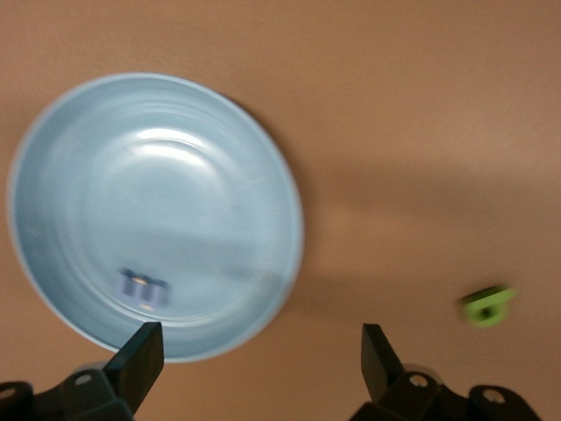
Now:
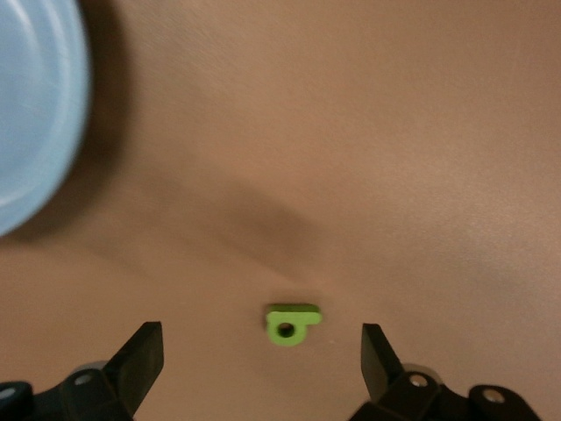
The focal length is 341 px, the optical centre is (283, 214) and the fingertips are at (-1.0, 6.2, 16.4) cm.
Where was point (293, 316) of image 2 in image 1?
[488, 299]
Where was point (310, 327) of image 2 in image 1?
[507, 303]
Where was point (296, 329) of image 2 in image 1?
[495, 309]
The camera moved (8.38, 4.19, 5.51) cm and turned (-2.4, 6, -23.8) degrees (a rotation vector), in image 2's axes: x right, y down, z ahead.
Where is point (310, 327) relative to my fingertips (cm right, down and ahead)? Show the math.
Same point in image 1: (507, 303)
Lens distortion: small
Without the rotation = (507, 303) rotated by (2.4, -6, 23.8) degrees = (410, 354)
Disparity in x = 410 - 310 = 100 px
Pixels from centre = 410 - 283 = 127 px
Depth = (focal length · move right - pixels from centre · move ahead) / disparity = (341 · 8.38 - 127 · 5.51) / 100 = (2857.58 - 699.77) / 100 = 2157.81 / 100 = 21.6 cm
Right of the camera = (x - centre x) · depth / focal length = (310 - 283) · 21.6 / 341 = 1.7 cm
Down from the camera = (y - centre y) · depth / focal length = (327 - 214) · 21.6 / 341 = 7.2 cm
Offset = (right, down, depth) - fingertips = (1.7, 7.2, 21.6) - (-1.0, 6.2, 16.4) = (2.7, 1.0, 5.2) cm
Would the fingertips close on that exact spot? no
